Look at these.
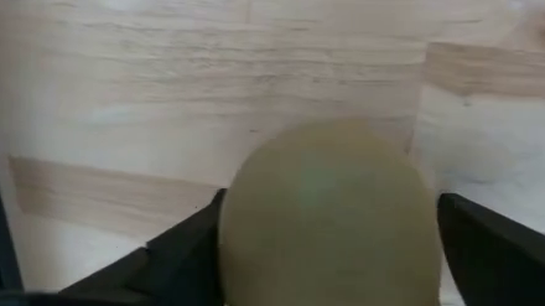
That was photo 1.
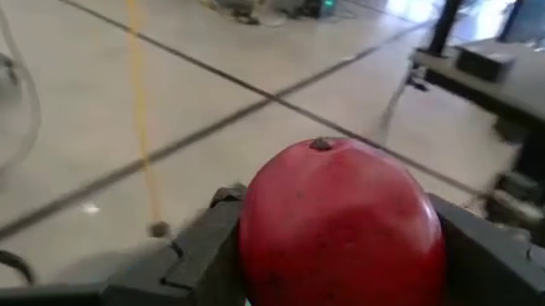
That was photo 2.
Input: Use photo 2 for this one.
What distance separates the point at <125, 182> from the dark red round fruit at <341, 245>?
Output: ~191.5cm
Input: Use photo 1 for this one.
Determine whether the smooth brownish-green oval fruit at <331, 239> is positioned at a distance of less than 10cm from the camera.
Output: yep
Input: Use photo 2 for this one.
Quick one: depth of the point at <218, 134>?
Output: ~234.1cm
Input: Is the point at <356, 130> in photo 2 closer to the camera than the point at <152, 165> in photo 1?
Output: nope
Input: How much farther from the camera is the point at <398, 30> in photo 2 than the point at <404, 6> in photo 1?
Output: 457.5cm
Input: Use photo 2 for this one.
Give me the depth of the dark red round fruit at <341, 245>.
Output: ~7.3cm
